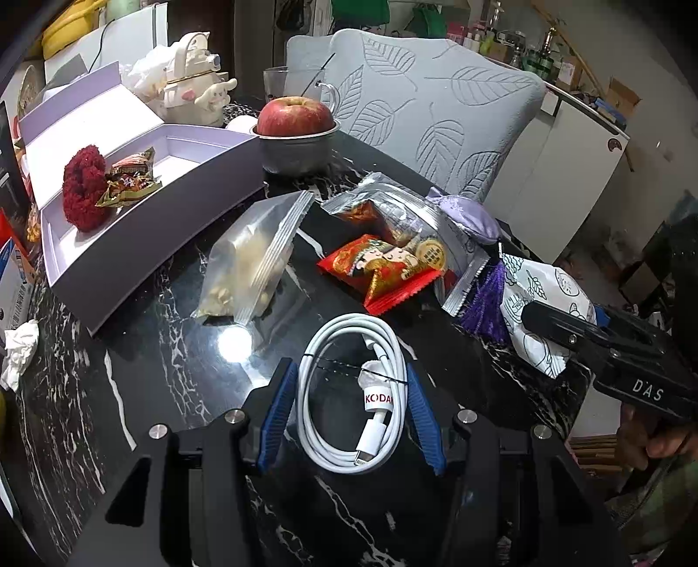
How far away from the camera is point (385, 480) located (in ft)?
0.367

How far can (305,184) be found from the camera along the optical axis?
0.843 ft

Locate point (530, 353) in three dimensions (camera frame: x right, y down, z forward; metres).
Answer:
(0.109, 0.035, 0.131)

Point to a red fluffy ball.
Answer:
(83,192)

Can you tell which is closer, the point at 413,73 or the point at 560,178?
the point at 413,73

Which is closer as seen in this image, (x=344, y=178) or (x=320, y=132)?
(x=320, y=132)

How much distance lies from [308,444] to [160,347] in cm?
11.5

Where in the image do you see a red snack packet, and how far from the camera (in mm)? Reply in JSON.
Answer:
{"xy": [384, 266], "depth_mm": 150}

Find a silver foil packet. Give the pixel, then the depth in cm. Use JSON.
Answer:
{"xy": [393, 210], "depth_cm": 17.0}

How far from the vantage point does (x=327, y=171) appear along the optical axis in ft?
0.913

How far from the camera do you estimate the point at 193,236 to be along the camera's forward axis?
0.200m

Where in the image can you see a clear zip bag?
[249, 262]

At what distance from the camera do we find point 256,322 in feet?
0.525

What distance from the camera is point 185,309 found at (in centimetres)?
16.0

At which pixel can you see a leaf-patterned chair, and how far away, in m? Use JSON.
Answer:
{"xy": [436, 118], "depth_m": 0.353}

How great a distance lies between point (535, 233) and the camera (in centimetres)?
124.7

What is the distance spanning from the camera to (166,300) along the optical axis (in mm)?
161

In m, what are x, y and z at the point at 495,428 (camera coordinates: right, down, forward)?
(0.046, 0.042, 0.067)

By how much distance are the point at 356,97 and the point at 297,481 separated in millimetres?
577

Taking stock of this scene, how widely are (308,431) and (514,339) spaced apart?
13.3 centimetres

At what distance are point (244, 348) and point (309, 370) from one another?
53 mm

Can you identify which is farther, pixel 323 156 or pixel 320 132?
pixel 323 156

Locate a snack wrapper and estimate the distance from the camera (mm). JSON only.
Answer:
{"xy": [131, 177], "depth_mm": 201}
